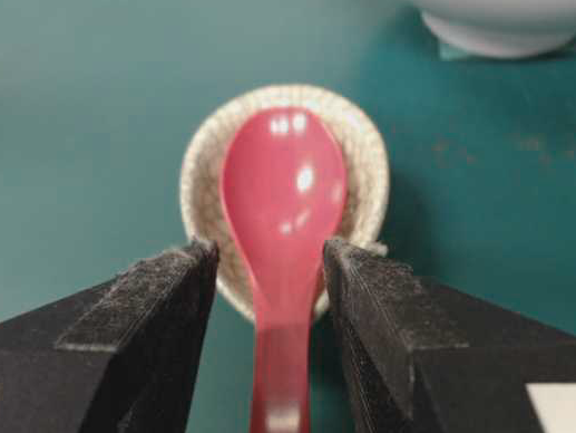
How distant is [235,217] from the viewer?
0.710 ft

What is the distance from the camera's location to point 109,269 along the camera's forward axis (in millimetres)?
232

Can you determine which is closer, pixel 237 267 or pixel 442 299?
pixel 442 299

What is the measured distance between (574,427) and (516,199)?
0.17 meters

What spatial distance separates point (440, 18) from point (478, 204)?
69 millimetres

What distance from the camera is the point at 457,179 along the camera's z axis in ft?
0.81

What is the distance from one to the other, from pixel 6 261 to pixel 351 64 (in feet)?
0.49

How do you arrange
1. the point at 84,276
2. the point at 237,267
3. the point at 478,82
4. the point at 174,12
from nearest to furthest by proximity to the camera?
the point at 237,267 → the point at 84,276 → the point at 478,82 → the point at 174,12

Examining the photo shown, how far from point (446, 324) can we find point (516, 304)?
124mm

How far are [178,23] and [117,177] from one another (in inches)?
3.55

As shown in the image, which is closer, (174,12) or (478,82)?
(478,82)

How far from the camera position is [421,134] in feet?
0.86

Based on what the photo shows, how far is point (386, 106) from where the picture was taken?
10.71 inches

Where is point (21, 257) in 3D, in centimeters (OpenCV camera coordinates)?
(-8.8, 1.3, 23.8)

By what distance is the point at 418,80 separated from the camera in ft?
0.92

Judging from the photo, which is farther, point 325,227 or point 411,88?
point 411,88

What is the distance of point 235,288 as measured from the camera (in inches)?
7.73

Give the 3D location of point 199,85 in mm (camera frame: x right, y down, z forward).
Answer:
(-35, -52, 288)

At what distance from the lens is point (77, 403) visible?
7.8 cm

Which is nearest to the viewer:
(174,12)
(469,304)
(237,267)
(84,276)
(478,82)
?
(469,304)

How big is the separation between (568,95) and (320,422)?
15.7 cm

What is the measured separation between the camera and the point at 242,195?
0.22 meters

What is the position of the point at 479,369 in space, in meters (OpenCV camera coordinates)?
(0.022, 0.018, 0.085)
